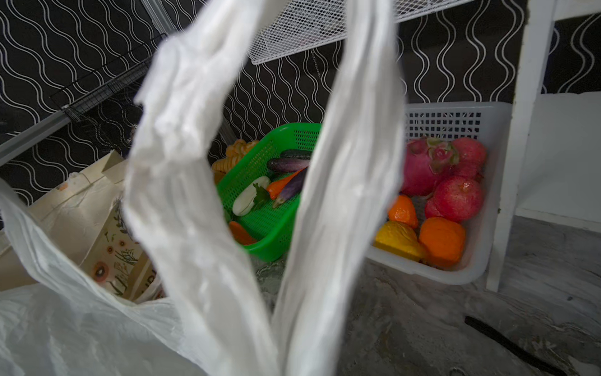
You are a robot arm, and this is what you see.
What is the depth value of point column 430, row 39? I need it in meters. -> Looks like 0.450 m.
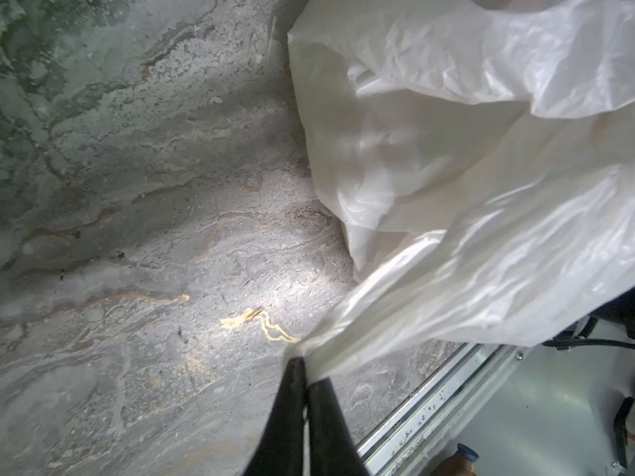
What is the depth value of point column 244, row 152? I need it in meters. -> Looks like 0.178 m.
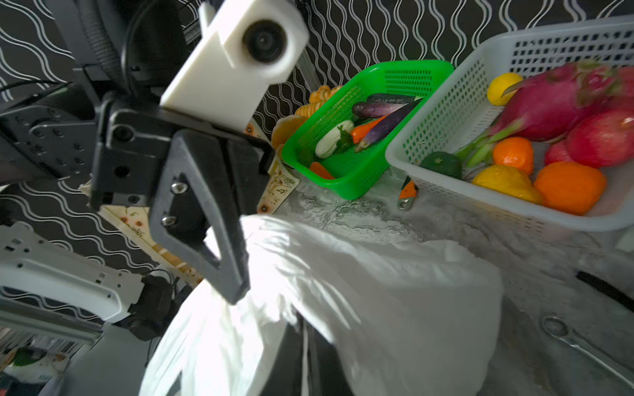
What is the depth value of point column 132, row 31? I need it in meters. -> Looks like 0.139 m.
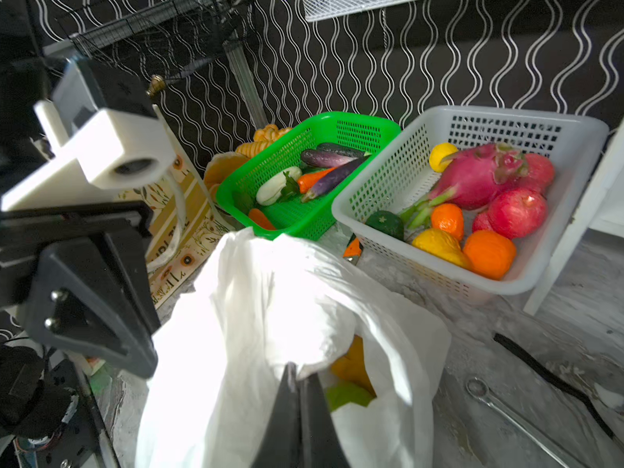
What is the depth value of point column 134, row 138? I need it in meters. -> Looks like 0.114 m.
